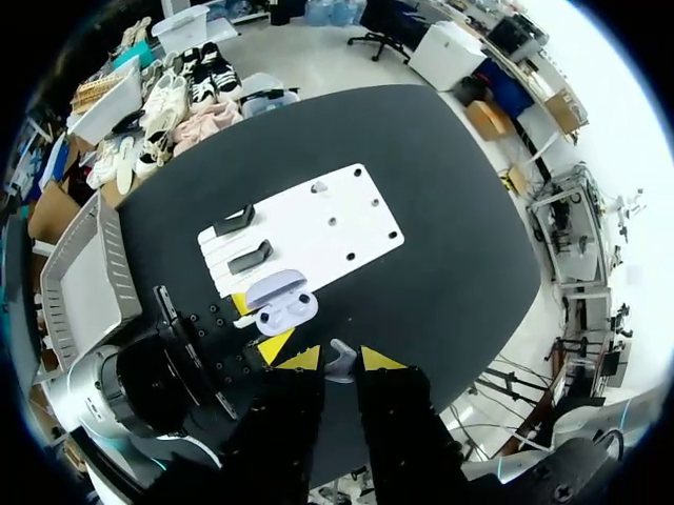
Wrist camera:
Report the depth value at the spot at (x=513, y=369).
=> 52.4 in.
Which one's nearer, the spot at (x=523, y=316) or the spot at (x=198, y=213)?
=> The spot at (x=198, y=213).
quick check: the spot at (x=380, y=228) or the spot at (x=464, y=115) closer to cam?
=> The spot at (x=380, y=228).
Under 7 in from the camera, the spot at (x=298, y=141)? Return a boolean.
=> False
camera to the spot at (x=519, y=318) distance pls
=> 16.7 in.
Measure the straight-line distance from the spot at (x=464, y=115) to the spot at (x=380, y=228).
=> 85.5 in.
